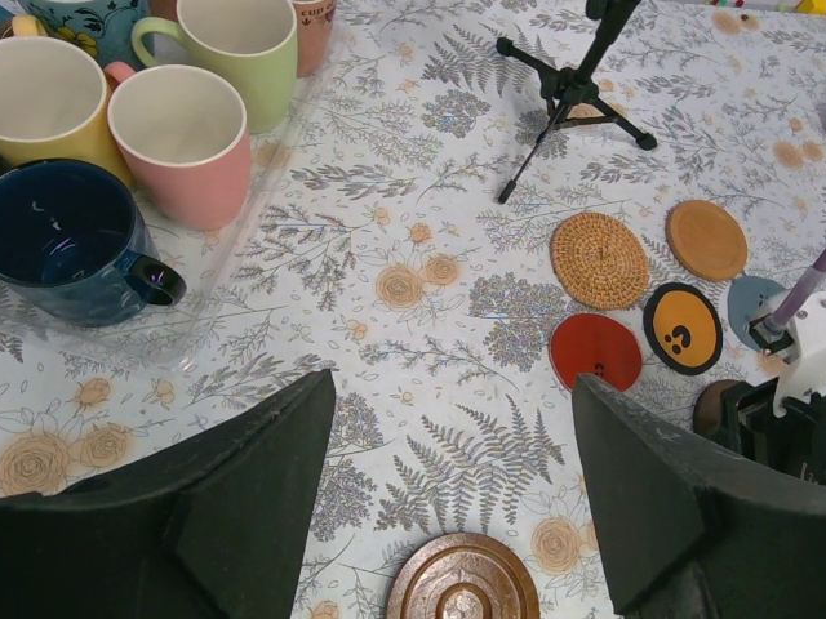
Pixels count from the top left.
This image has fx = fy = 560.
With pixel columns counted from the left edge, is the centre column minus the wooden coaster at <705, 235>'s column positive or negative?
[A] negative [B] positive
A
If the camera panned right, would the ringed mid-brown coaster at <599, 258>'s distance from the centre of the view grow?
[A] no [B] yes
A
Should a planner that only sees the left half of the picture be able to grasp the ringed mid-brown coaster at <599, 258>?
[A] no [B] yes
A
